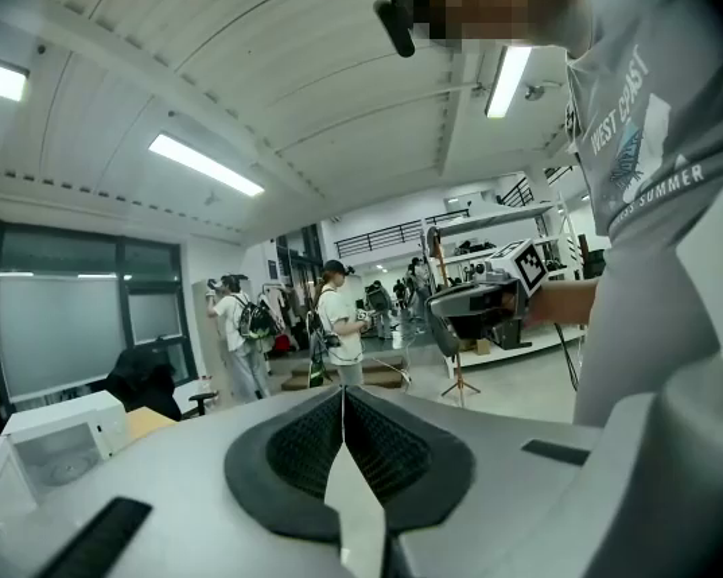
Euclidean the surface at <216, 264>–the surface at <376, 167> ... 2.71 m
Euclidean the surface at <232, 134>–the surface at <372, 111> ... 1.22 m
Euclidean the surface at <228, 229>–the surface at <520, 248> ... 3.74 m
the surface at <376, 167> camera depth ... 2.44 m
